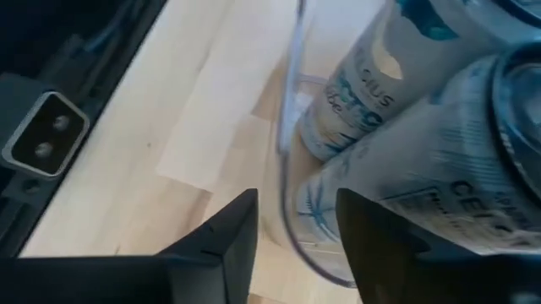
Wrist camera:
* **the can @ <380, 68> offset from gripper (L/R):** 3.4 centimeters right.
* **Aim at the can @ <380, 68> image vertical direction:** Up.
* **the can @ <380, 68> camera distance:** 11.5 centimeters.
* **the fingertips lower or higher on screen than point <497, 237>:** Higher.
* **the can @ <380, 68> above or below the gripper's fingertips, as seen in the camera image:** Above.
